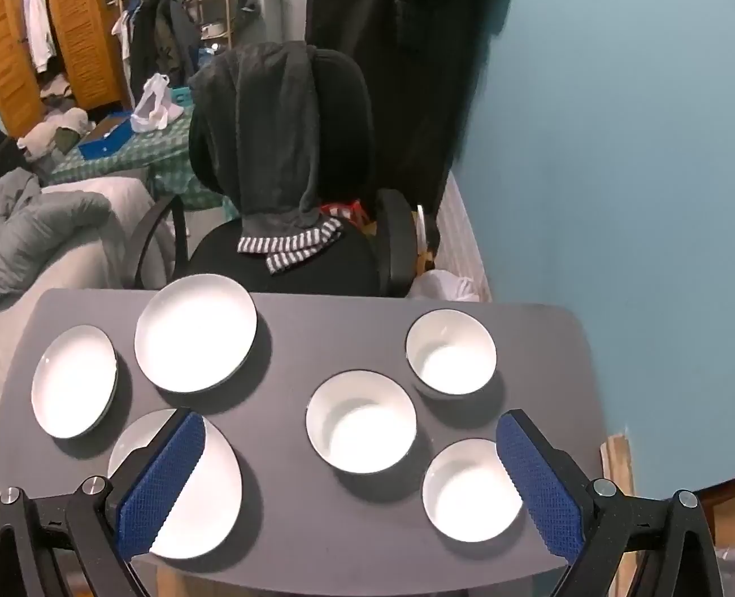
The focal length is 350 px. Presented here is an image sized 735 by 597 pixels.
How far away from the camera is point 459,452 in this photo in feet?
0.996

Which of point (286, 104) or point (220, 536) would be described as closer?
point (220, 536)

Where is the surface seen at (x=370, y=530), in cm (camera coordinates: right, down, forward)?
(0.6, 23.0, 29.2)

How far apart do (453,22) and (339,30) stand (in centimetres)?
29.8

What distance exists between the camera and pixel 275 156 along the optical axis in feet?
2.302

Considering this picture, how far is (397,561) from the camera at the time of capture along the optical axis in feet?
0.901

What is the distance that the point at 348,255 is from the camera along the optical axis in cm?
76.0

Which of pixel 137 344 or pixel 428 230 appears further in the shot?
pixel 428 230

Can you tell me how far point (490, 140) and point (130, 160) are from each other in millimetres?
1405

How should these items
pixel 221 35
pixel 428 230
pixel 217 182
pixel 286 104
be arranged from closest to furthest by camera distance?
pixel 286 104
pixel 217 182
pixel 428 230
pixel 221 35

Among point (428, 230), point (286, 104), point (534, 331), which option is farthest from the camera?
point (428, 230)

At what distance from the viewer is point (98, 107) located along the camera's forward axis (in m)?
1.423

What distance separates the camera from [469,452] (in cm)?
30.8

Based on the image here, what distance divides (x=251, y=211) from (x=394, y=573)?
76.0 centimetres

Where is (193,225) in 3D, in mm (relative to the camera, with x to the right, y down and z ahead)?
(-771, -336, 1400)

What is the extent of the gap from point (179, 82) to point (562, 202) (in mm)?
1884

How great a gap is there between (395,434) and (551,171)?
0.495 m

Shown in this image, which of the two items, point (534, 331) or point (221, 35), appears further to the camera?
point (221, 35)

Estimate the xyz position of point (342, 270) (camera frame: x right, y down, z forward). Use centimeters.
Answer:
(-5.2, -5.9, 73.7)

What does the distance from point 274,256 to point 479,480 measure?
0.599m

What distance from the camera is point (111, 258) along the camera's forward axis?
87.7 centimetres

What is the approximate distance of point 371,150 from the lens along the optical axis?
68.6cm

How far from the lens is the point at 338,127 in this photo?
0.671 metres
